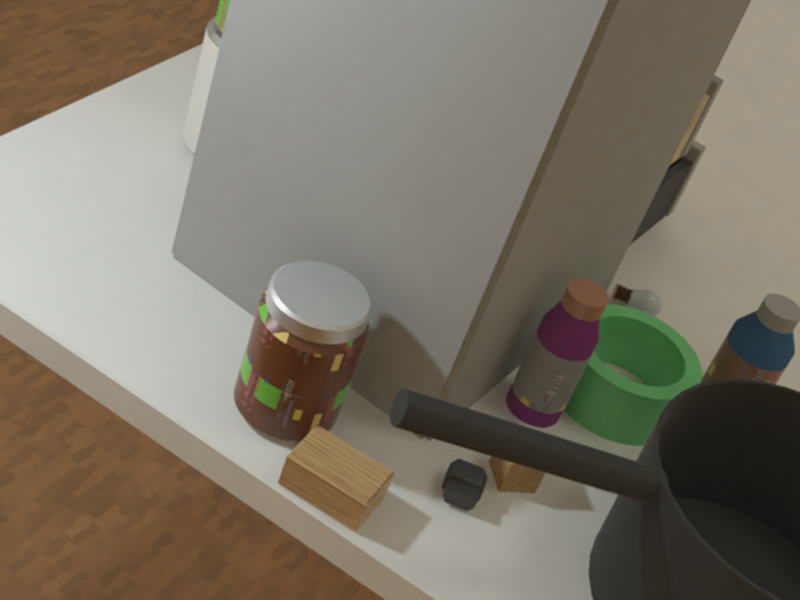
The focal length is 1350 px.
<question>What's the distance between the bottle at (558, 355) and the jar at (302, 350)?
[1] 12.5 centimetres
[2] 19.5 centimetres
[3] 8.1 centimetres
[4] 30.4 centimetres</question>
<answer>[2] 19.5 centimetres</answer>
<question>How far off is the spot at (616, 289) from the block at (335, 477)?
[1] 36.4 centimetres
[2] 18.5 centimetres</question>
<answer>[1] 36.4 centimetres</answer>
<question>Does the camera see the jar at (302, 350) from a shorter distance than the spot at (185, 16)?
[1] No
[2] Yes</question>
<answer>[2] Yes</answer>
